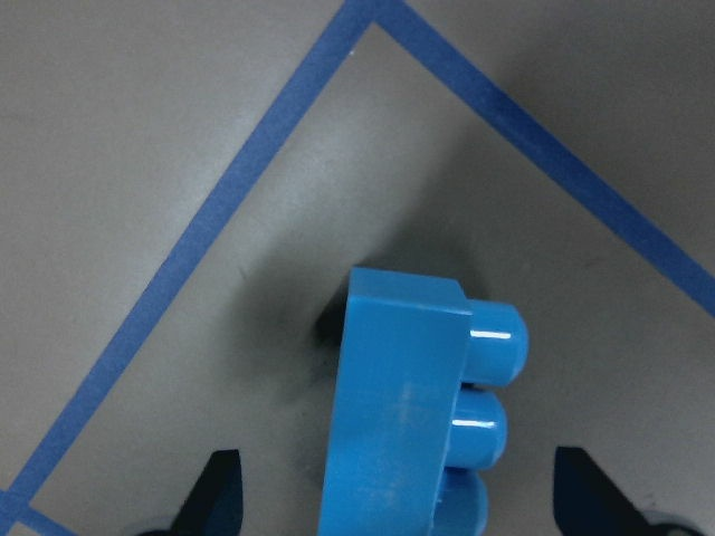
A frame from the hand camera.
### Is the separation between point (x=82, y=412) and the camera under 30 centimeters? Write 1 for yes and 0 for no.
1

### Find the depth of point (x=16, y=497).
21.0 centimeters.

### Distance, point (x=82, y=412) to point (x=16, y=497)?
5.2 centimeters.

### Report the depth value at point (x=158, y=240).
18.0 centimeters.

### Could you check if point (x=121, y=364) is closer to the camera than 8 centimeters? Write 1 for yes and 0 for no.
0

### What is the Euclidean distance between point (x=121, y=364) and point (x=599, y=200)?
18.0 centimeters.

### Determine whether point (x=13, y=462) is positioned farther from the camera than point (x=599, y=200). Write 1 for yes and 0 for no.
1

### If I'm looking through this camera, how far away is point (x=70, y=366)?
19.4 centimeters.

